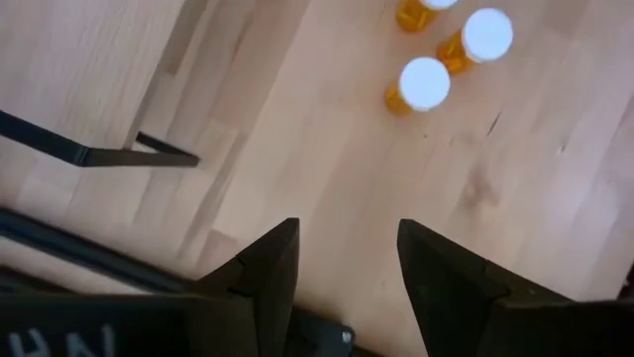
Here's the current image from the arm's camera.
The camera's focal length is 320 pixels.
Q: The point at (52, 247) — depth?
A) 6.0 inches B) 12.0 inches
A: B)
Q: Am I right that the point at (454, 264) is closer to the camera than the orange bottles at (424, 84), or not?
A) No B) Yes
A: B)
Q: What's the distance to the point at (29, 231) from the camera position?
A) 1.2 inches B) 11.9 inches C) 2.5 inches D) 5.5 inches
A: B)
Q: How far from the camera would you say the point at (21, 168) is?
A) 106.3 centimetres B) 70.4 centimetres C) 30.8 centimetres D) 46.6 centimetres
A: C)
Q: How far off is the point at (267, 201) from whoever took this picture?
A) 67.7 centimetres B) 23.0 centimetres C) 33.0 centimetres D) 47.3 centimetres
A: C)
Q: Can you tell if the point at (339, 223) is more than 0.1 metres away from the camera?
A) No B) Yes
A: B)
